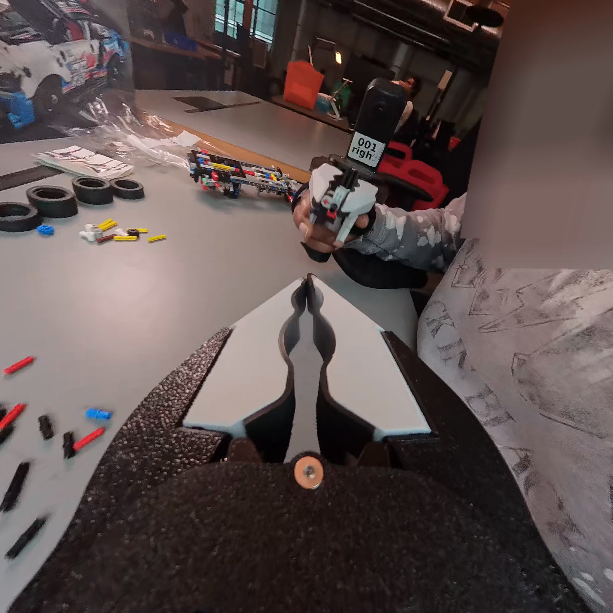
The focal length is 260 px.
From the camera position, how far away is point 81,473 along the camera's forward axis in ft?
0.521

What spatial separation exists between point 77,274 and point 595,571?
1.503 feet

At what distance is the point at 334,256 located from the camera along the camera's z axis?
0.453 m

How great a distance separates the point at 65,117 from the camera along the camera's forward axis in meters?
0.465

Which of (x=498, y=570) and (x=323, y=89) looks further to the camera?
(x=323, y=89)

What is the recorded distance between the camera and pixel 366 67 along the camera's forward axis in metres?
4.562

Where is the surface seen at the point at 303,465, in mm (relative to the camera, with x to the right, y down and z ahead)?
(-1, 33, 54)

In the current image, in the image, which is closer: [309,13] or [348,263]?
[348,263]

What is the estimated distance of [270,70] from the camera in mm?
4263

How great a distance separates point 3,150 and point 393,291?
2.104ft

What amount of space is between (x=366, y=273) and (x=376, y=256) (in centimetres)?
6.9

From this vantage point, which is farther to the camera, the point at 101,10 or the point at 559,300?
the point at 101,10

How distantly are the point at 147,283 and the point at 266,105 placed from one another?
151.8 cm

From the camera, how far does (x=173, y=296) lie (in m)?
0.283

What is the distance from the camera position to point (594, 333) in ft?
0.564

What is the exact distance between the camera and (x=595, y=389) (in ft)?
0.532

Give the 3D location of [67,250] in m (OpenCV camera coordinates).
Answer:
(-0.264, -0.062, 0.284)

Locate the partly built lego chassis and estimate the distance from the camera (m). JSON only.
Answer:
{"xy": [238, 177], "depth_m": 0.466}
